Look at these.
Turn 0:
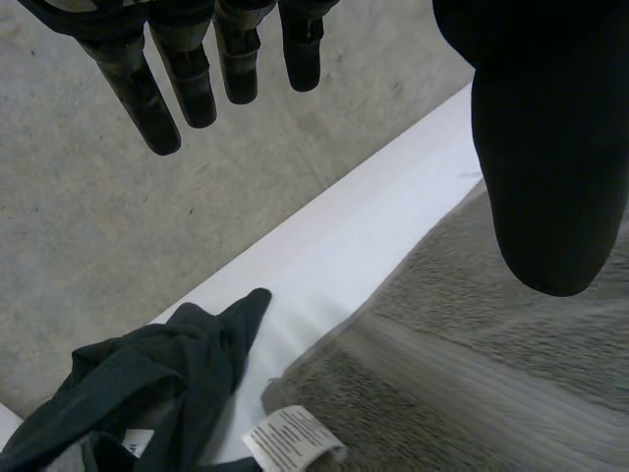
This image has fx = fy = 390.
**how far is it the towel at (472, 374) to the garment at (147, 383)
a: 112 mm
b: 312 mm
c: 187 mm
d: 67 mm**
c

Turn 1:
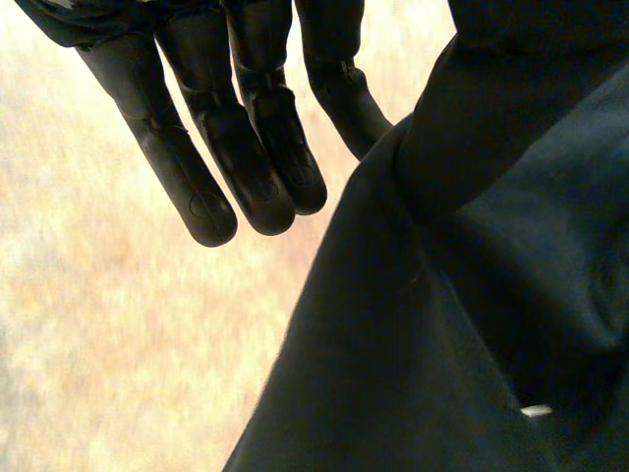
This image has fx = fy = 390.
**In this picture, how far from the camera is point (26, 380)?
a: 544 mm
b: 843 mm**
a

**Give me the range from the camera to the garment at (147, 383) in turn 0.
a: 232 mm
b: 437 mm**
a

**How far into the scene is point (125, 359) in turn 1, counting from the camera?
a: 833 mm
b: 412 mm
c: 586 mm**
c

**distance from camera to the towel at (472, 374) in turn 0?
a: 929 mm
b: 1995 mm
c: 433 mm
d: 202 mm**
d

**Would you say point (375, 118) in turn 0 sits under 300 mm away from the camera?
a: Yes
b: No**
b

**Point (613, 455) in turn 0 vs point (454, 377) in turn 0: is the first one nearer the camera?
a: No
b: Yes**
b

